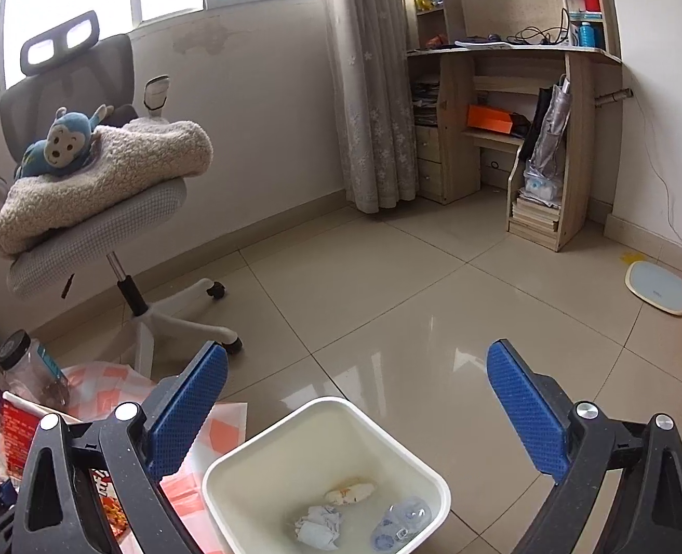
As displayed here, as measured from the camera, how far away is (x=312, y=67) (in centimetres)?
120.4

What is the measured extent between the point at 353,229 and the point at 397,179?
0.30m

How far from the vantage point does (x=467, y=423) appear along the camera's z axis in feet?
1.89

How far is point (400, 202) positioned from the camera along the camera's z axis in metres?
1.51

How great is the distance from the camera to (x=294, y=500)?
1.395 feet

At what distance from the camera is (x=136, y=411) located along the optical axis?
0.07 meters

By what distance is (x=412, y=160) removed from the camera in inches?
52.35

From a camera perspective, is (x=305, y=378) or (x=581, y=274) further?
(x=581, y=274)

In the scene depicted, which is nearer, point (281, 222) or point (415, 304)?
point (415, 304)

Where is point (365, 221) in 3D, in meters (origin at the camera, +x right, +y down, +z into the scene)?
(0.110, -0.247, 1.404)

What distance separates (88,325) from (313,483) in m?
1.28

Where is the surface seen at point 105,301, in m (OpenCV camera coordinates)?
(-1.060, 0.127, 1.150)

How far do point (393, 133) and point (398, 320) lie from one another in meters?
0.81

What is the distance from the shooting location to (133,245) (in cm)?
115.0

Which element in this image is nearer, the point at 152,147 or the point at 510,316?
the point at 152,147

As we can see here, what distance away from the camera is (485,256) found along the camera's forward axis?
1.03m

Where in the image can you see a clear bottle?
[403, 522]

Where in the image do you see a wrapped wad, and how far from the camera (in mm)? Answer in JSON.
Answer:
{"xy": [350, 493], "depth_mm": 455}

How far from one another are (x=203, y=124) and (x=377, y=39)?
2.531 feet
